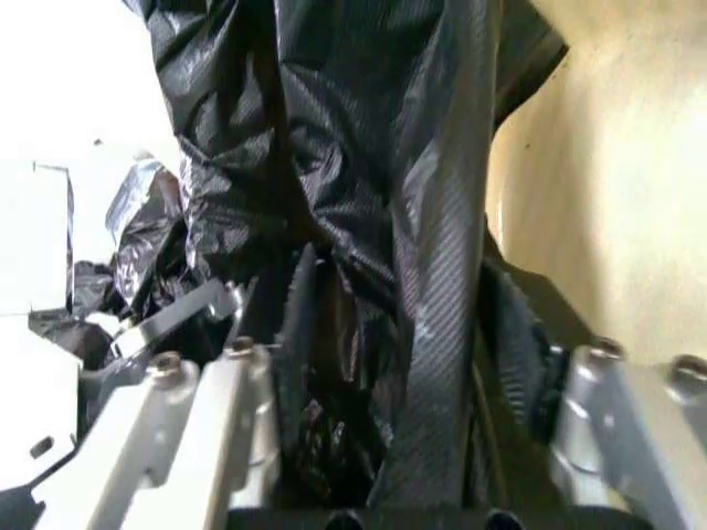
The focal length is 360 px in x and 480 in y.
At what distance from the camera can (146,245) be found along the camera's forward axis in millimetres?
753

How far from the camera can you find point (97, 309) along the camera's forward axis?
0.74m

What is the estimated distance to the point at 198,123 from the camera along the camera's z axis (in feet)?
0.50

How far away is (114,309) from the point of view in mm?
742

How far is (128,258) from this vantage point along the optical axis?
75.3cm
